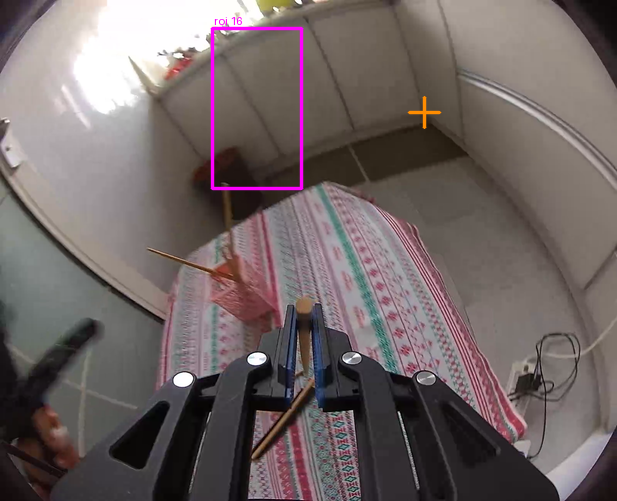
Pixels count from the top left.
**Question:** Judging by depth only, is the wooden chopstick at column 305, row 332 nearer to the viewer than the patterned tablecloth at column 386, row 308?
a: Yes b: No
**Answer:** a

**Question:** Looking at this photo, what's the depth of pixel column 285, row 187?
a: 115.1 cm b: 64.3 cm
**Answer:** a

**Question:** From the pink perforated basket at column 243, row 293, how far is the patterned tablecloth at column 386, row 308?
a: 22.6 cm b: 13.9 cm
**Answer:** a

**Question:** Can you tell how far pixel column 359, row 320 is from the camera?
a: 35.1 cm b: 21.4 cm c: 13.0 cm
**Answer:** a

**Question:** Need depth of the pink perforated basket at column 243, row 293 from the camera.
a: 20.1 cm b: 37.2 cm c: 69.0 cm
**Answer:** b

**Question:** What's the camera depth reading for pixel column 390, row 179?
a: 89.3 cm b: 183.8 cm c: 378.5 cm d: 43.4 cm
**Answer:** a

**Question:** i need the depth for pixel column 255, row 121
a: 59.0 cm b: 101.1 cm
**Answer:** b

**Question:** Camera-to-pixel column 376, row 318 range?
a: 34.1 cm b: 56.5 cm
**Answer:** a

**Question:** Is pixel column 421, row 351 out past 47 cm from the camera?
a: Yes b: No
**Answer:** b

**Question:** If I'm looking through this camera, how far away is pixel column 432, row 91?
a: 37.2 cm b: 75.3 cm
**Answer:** b

